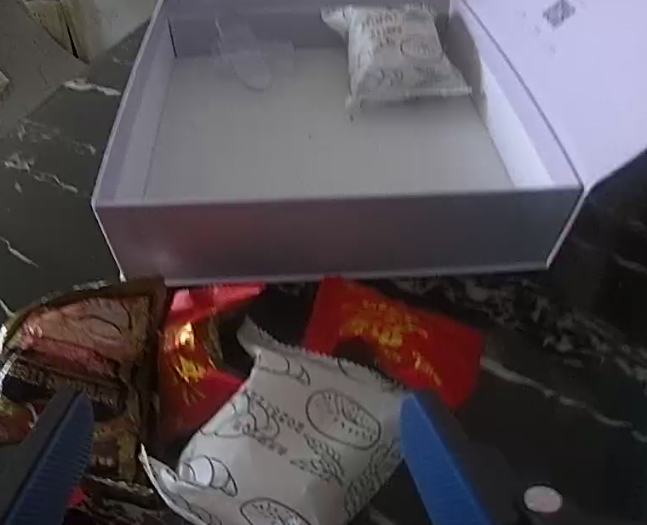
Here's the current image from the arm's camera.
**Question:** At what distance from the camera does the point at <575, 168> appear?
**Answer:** ~227 mm.

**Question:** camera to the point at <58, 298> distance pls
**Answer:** ~196 mm.

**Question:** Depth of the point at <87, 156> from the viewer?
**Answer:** ~314 mm.

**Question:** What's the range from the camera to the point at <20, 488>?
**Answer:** ~70 mm.

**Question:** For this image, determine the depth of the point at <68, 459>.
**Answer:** ~88 mm.

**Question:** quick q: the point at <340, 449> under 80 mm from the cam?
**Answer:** No.

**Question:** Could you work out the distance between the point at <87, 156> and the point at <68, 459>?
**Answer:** ~272 mm.

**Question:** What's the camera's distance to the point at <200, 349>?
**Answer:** ~190 mm.

